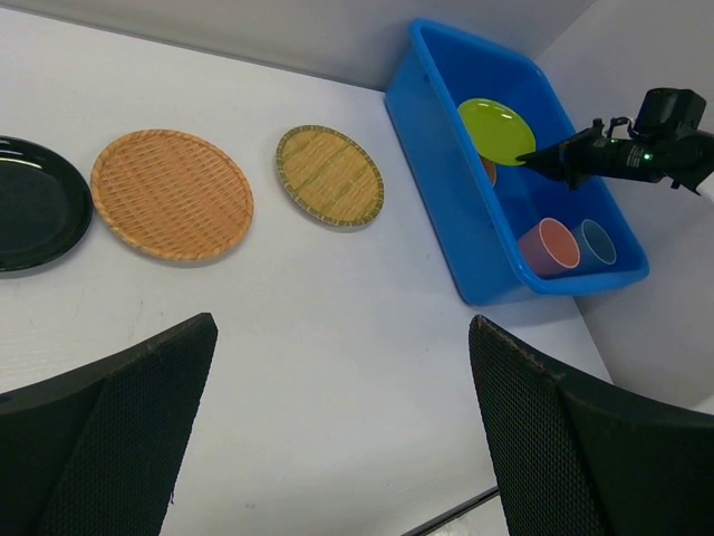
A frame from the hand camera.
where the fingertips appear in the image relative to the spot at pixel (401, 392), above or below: above
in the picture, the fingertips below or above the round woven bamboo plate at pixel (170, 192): below
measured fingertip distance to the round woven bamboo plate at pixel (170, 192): 43.4 cm
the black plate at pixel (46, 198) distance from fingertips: 43.2 cm
